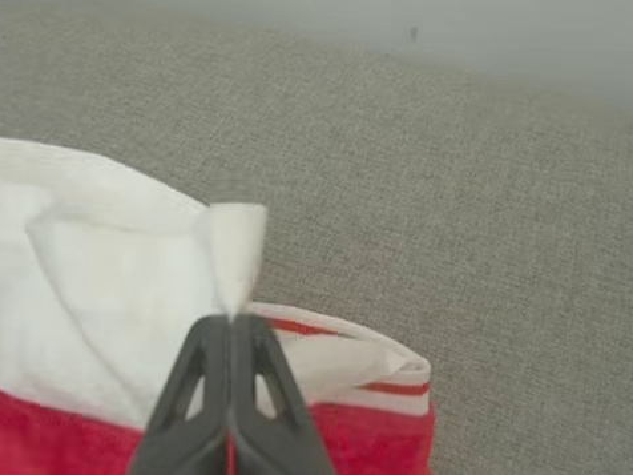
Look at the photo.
From the lens, pixel (254,103) is about 11.3 in away.
Pixel (222,117) and pixel (9,458) sit about 6.3 in from each other.
The image puts pixel (9,458) at a depth of 7.3 in.
Relative to the camera, pixel (294,119) sits at a depth of 11.0 in.
The real-world distance between pixel (254,103) and pixel (286,276) is approximately 3.7 in.
The depth of pixel (569,406) is 8.1 in.
Relative to the camera, pixel (286,276) sits at a depth of 8.9 in.
The distance between the camera and pixel (222,117) comes out to 11.0 in.
